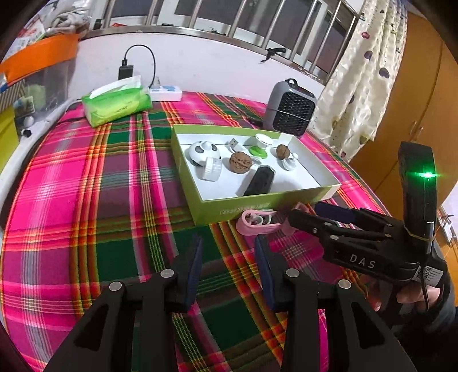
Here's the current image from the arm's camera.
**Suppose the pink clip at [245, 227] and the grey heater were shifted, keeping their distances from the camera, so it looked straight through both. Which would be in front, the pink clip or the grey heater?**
the pink clip

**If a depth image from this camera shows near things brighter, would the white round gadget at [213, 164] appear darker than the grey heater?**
no

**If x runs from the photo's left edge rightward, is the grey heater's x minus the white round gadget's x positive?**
yes

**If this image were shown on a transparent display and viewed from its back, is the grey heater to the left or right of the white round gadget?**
left

